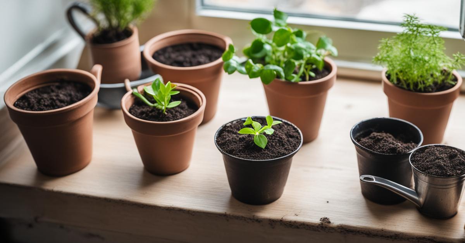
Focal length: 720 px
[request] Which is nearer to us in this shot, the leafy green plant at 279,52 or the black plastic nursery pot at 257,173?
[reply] black plastic nursery pot
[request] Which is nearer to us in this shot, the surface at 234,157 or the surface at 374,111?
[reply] surface at 234,157
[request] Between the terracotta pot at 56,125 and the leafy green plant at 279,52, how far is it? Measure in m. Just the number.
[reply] 0.327
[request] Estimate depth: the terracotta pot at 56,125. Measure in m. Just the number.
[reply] 0.893
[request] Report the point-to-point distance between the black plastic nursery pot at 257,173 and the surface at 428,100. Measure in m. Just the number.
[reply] 0.252
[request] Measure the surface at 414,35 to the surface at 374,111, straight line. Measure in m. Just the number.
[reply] 0.180
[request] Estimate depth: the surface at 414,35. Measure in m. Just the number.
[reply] 0.930
